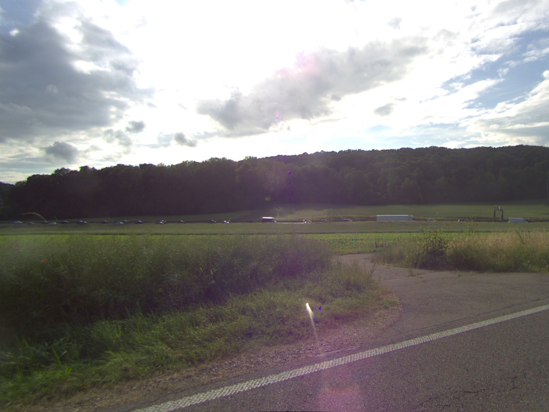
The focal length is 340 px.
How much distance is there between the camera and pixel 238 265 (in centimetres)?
589

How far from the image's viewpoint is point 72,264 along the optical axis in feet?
15.3

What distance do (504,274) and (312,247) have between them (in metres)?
4.97

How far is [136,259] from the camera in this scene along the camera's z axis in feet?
15.7

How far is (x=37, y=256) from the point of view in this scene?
4.57 m

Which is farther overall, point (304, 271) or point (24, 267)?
point (304, 271)

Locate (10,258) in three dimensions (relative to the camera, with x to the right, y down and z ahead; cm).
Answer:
(-341, 66, 460)

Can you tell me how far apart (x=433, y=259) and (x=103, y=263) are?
10510 millimetres

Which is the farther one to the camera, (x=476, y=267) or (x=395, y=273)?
(x=476, y=267)

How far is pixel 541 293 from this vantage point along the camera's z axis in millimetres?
5963

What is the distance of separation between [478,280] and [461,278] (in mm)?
479

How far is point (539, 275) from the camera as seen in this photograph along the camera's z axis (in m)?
7.81

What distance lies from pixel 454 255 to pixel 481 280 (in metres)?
4.22

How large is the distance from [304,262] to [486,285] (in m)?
3.98

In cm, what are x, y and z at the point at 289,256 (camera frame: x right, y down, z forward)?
(37, 116, 801)

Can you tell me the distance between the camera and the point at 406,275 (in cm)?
913

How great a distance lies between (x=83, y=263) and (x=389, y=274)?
773 cm

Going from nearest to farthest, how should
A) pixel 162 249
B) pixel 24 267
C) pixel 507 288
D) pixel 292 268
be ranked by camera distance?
pixel 24 267, pixel 162 249, pixel 507 288, pixel 292 268

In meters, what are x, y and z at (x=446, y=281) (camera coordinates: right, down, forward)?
(4.03, 1.70, 7.66)

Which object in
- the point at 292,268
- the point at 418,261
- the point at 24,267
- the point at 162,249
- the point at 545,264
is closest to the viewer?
the point at 24,267

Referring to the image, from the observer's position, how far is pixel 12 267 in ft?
13.8

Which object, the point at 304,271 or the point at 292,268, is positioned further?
the point at 292,268

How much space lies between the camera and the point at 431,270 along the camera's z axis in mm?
10297
